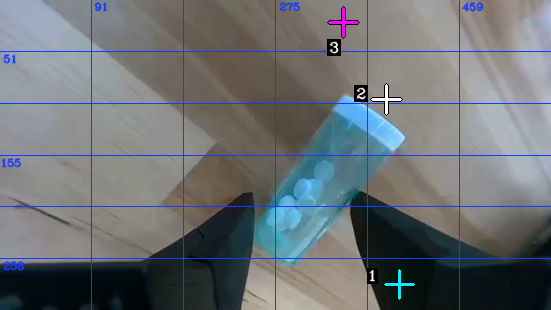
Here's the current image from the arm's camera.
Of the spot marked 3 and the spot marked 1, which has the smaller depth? the spot marked 1
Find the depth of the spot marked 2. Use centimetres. 10.9cm
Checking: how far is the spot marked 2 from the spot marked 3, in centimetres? 3.4cm
